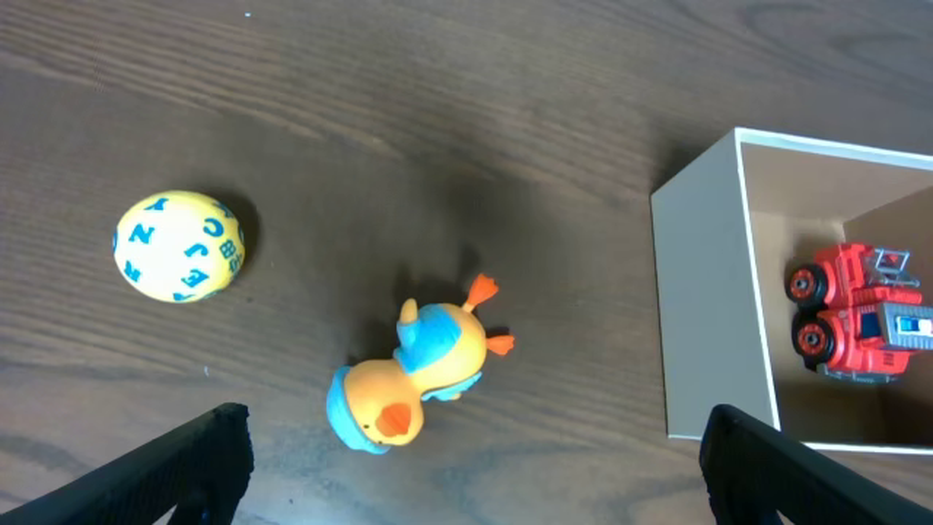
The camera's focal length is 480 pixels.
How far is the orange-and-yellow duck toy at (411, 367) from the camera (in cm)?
27.4
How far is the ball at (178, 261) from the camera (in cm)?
26.6
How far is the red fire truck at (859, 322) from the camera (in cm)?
34.7
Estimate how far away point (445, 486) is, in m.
0.295
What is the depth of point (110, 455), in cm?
26.8
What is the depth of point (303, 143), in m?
0.345
